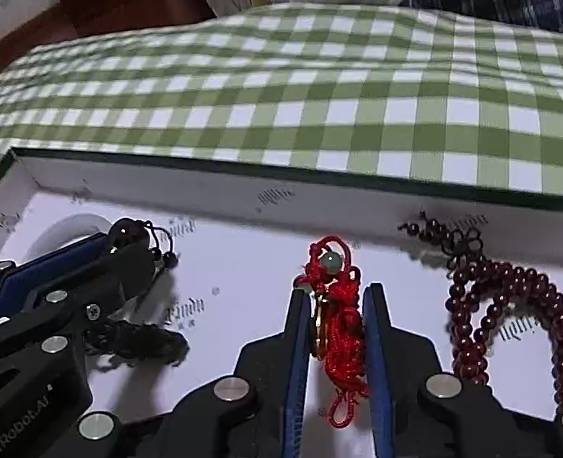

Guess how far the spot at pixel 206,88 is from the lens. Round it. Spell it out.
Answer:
Ten inches
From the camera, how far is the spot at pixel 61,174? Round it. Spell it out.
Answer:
Nine inches
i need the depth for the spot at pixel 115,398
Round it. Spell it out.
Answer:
Six inches
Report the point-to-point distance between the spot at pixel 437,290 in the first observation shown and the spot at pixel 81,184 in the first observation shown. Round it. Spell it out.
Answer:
Seven inches
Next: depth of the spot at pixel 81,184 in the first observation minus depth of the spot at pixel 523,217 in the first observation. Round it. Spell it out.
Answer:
Four inches
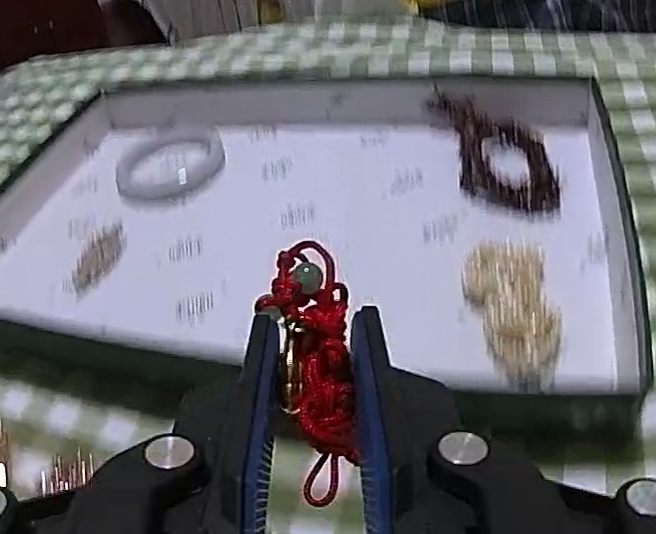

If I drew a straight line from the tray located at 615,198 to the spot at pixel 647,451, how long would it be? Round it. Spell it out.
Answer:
Four inches
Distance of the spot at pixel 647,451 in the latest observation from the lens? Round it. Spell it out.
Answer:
Seven inches
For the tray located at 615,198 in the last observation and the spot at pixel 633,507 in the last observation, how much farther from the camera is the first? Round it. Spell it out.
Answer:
Seven inches
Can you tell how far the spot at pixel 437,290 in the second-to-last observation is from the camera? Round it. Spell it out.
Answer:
Six inches
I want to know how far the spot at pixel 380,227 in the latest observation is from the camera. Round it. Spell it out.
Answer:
Twelve inches
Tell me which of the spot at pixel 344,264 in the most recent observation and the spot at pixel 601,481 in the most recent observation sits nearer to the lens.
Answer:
The spot at pixel 601,481 in the most recent observation
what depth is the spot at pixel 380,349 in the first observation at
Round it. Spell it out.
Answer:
Four inches
